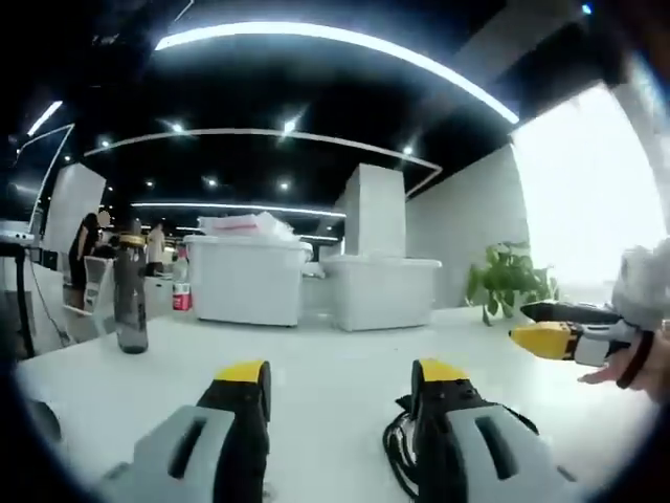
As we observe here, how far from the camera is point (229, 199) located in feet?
15.35

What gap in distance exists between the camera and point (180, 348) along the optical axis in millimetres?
338

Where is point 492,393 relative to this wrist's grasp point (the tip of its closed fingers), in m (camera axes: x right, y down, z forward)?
(0.221, 0.150, 0.093)

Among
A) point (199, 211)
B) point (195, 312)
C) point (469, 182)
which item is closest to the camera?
point (195, 312)

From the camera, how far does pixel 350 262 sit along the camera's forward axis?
0.67 m

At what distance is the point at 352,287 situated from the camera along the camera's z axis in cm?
67.4

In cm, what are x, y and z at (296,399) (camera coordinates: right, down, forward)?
(-6.1, 19.3, 24.6)

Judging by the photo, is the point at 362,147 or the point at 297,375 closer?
the point at 297,375

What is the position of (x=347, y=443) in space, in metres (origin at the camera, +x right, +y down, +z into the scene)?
(0.005, 0.186, 0.160)

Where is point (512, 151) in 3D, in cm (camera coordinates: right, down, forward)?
(217.0, -132.5, 195.1)

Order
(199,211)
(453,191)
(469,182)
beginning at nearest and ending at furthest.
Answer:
(469,182) < (453,191) < (199,211)

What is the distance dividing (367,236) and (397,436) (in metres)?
2.90

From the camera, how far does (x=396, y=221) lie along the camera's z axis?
316.5 centimetres

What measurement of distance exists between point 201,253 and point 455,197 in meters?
3.53

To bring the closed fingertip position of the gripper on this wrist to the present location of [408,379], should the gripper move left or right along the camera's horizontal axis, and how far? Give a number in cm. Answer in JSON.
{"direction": "right", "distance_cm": 11.4}

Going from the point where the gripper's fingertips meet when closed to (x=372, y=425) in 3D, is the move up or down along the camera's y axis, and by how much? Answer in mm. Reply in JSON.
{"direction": "down", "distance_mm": 140}

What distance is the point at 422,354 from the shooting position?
44.0cm

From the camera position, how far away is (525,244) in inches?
24.40

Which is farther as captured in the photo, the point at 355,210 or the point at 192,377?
the point at 355,210

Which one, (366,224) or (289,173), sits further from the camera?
(289,173)

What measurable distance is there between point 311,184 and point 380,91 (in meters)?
2.58

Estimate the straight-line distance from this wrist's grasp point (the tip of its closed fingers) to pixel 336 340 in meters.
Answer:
0.49

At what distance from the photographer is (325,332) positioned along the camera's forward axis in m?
0.66

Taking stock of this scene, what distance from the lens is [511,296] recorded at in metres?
0.63

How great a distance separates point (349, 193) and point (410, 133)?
1.41m

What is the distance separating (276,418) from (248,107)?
3.14 meters

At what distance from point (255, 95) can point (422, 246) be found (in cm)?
370.3
